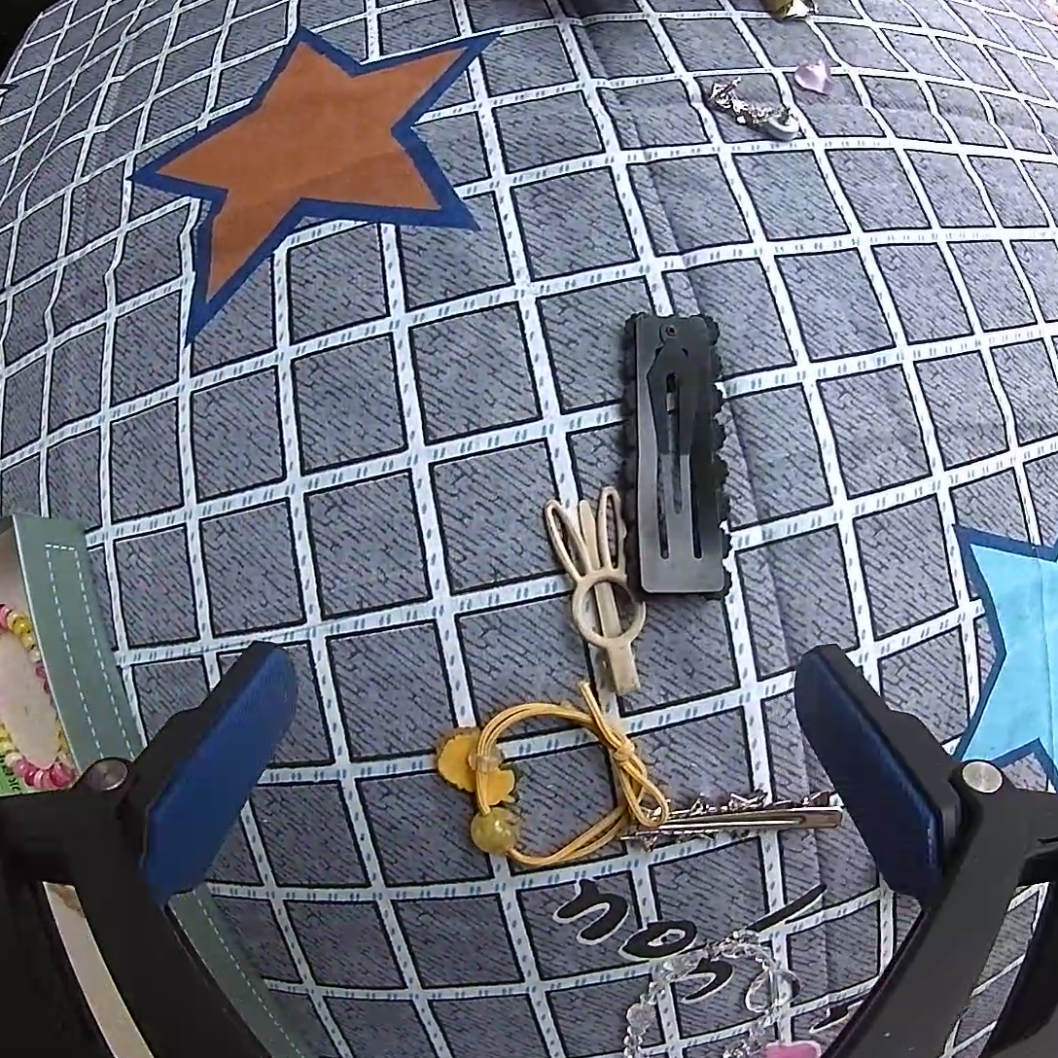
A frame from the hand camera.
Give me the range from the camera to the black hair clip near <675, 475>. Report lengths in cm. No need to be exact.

16 centimeters.

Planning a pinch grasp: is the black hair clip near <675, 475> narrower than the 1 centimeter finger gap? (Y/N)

N.

